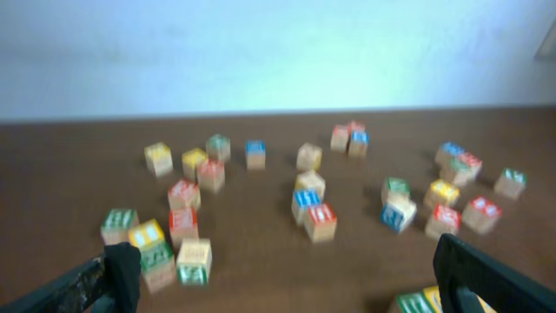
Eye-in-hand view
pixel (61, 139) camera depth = 505 millimetres
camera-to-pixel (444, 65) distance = 674 millimetres
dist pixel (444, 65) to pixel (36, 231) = 831 millimetres
